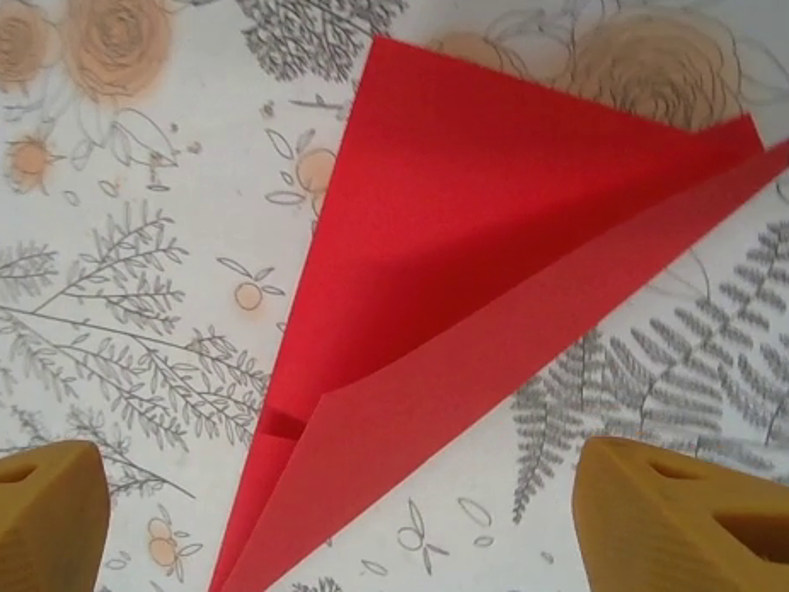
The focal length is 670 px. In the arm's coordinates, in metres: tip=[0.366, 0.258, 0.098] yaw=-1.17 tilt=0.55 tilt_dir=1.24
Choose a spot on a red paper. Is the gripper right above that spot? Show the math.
Red paper: at (500, 208)
Going straight down, the gripper lands at: (468, 343)
Offset right in the picture: about 0.006 m
Offset up in the picture: about 0.032 m
Picture right, in the arm's axes = (cos(yaw), sin(yaw)) = (cos(-1.17), sin(-1.17)) = (0.390, -0.921)
Picture up, in the arm's axes = (-sin(yaw), cos(yaw)) = (0.921, 0.390)
Move = offset right * picture right + offset up * picture up = 0.006 * (0.390, -0.921) + 0.032 * (0.921, 0.390) = (0.032, 0.007) m
Goal = tip + move = (0.366, 0.258) + (0.032, 0.007) = (0.398, 0.265) m
Length of the move = sqrt(0.032^2 + 0.007^2) = 0.033 m
Lined up (within 0.02 m)? 0.033 >= 0.02, so no
